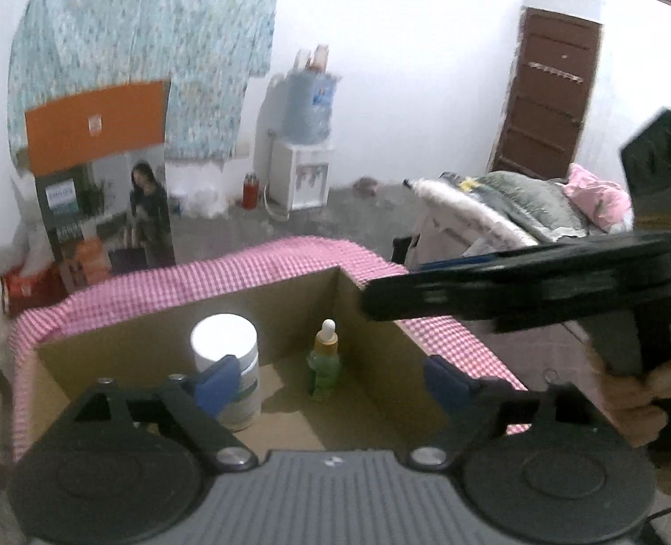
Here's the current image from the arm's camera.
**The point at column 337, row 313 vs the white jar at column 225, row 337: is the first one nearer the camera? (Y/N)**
N

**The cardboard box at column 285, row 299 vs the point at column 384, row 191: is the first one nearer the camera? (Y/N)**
Y

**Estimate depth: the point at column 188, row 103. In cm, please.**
131.7 centimeters

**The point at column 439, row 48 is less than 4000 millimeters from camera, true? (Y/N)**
Y

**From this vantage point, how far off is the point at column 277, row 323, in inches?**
12.7 inches

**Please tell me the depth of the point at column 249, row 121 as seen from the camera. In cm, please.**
154.1 centimeters

